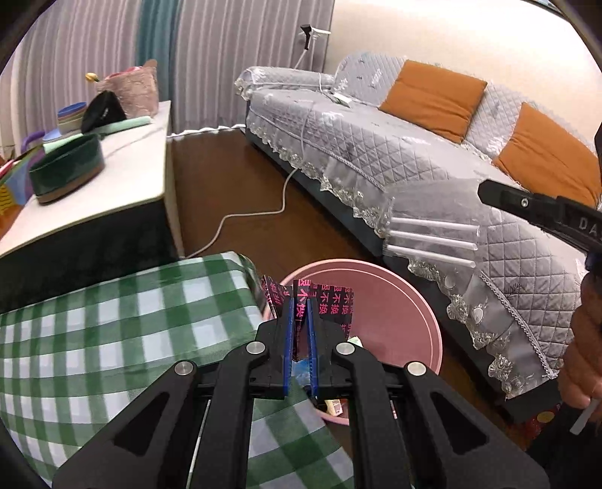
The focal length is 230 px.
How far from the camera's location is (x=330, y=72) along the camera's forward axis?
67.03 inches

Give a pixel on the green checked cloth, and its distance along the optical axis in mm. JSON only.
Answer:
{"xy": [113, 339], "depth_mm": 172}

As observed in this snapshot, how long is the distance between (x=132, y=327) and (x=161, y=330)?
38 millimetres

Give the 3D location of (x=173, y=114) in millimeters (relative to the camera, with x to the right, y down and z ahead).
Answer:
(-1086, -1113, 1515)

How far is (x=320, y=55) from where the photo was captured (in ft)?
5.38

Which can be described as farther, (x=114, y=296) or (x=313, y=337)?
(x=114, y=296)

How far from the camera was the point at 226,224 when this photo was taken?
2.692 ft

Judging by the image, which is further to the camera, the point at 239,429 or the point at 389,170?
the point at 389,170

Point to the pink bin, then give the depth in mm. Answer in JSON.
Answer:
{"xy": [395, 301], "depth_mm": 353}

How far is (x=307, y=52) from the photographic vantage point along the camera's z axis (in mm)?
1500

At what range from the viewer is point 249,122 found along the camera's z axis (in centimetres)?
135.9

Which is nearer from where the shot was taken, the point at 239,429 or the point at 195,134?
the point at 239,429

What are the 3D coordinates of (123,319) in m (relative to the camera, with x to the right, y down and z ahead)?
(-0.197, 0.083, 0.191)

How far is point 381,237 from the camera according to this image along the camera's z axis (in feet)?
2.10

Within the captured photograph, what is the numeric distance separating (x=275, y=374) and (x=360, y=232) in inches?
27.63

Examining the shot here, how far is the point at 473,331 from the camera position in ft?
1.31

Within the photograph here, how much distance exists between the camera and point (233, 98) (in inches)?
67.84

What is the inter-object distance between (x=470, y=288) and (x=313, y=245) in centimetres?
52.3

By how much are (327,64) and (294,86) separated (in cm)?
76.9
